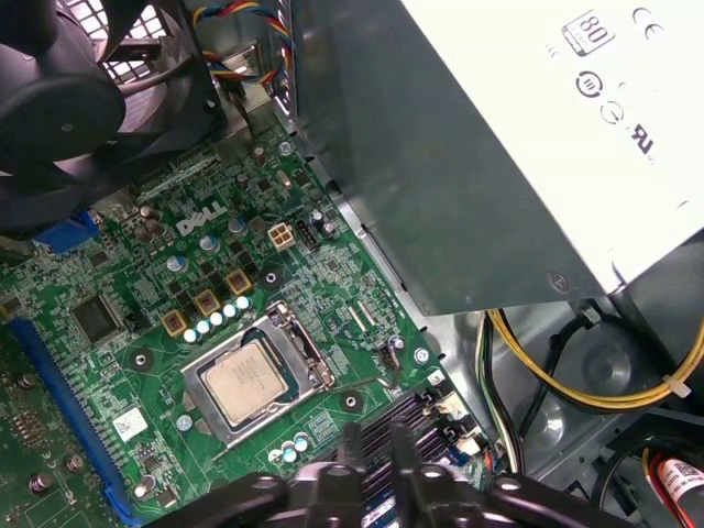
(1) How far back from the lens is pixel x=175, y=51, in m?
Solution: around 0.155 meters
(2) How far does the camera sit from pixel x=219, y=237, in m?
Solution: around 0.226 meters
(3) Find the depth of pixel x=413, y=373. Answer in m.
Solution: around 0.225 meters
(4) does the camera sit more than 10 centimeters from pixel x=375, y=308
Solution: yes
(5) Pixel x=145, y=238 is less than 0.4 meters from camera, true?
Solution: yes
